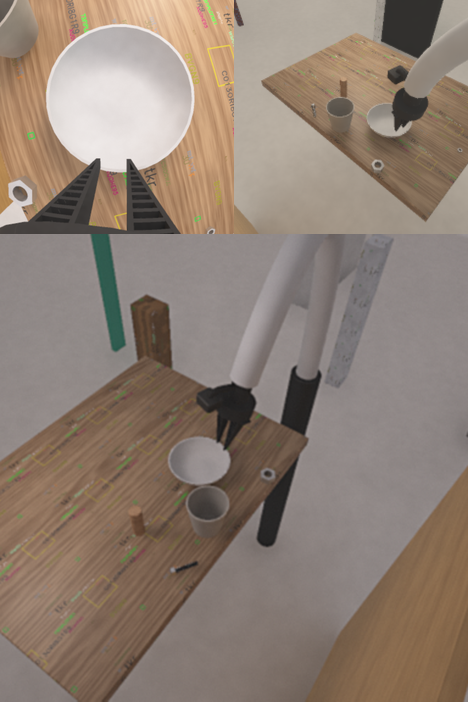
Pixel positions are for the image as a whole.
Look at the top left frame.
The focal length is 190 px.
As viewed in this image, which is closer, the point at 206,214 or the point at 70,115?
the point at 70,115

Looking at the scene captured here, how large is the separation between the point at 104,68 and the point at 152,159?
0.110 metres

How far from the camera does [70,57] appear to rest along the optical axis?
6.99 inches

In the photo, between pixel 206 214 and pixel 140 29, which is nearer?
pixel 140 29

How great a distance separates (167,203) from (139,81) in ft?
0.509

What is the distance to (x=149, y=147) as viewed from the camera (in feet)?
0.632

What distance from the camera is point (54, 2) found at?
20.3 centimetres

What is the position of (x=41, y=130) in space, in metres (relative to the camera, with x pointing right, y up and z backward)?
(-0.088, -0.017, -0.207)

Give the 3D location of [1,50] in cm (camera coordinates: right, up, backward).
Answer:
(-11.6, 6.4, -15.6)

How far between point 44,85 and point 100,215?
170 millimetres

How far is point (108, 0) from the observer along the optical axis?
0.206 metres

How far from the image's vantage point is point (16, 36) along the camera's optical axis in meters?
0.152

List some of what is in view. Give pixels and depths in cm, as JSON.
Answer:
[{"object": "bowl", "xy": [120, 97], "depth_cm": 20.6}, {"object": "nut", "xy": [18, 195], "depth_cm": 20.0}]

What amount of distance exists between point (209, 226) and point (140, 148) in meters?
0.169

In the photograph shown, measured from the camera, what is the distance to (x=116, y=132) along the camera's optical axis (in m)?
0.207

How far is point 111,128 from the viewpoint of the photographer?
206 mm

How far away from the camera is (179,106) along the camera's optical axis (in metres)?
0.190
